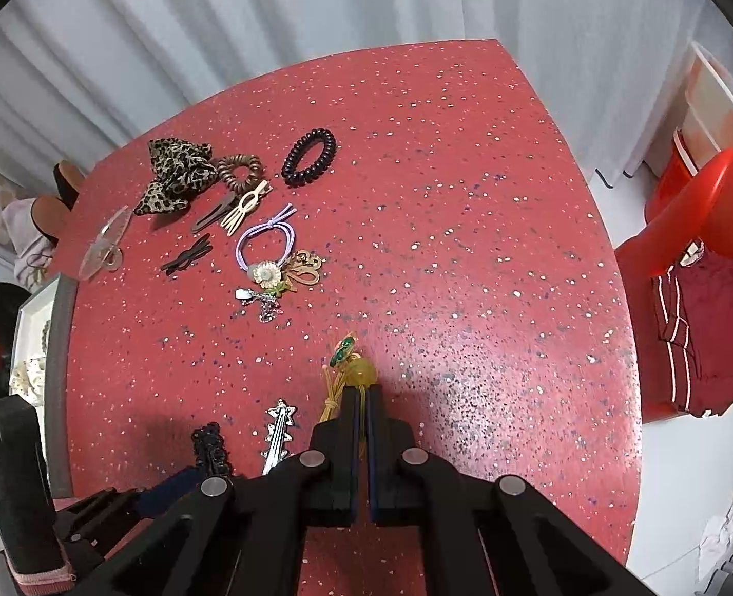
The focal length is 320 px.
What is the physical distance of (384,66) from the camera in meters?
0.298

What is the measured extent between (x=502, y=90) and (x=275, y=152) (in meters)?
0.238

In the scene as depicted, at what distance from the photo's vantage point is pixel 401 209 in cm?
21.7

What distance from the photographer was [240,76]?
0.505 meters

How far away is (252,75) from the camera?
50.3cm

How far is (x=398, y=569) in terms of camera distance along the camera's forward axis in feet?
0.438

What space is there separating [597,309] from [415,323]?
0.405 feet

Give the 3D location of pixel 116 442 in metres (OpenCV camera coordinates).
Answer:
(-0.231, 0.129, 0.200)

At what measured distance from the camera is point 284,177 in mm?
245

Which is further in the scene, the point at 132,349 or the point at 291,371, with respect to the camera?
the point at 132,349

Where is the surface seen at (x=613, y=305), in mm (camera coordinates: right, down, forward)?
(163, 2, 162)

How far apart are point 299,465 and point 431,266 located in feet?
0.498

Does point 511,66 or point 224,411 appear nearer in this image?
point 224,411

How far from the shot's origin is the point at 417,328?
18.5 centimetres

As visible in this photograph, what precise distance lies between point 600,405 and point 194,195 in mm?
379

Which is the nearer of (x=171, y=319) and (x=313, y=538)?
(x=313, y=538)

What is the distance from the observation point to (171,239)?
10.35 inches

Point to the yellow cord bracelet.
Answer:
[347,377]

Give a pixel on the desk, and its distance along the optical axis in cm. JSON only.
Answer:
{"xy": [444, 274], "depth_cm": 19.4}
